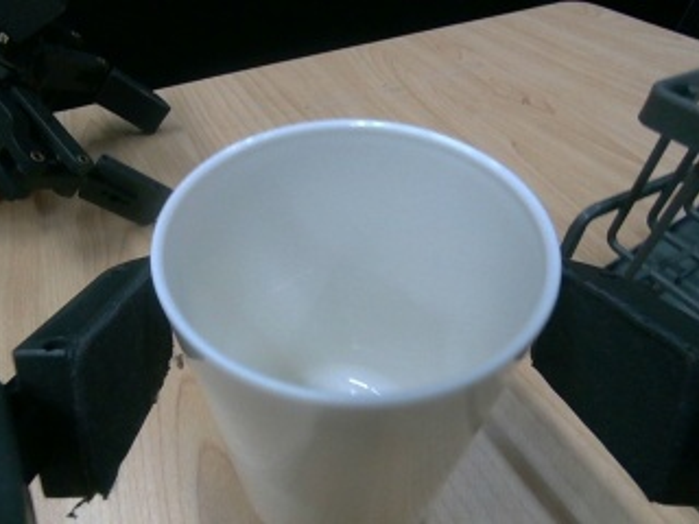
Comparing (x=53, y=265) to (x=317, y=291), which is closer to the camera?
(x=317, y=291)

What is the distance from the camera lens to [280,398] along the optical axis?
0.199ft

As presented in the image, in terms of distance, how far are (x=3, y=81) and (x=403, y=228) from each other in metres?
0.192

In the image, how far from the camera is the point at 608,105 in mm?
341

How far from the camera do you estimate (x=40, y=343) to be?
0.059 m

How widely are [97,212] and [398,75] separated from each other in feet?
0.802

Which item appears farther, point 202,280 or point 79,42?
point 79,42

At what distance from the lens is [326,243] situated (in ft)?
0.405

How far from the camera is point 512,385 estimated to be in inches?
7.20

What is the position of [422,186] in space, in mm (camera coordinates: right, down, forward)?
(16, -17, 106)

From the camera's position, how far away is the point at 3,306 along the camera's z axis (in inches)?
7.78

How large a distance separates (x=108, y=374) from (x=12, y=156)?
6.42 inches

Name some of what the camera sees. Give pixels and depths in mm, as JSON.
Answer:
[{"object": "cup", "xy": [357, 317], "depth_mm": 143}]

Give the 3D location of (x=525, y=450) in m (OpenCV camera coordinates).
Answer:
(0.059, 0.064, 0.165)

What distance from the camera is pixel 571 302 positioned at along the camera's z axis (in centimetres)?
8.7

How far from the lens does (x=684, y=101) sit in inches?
4.78

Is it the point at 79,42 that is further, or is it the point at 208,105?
the point at 208,105

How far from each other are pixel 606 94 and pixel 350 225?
31.5cm
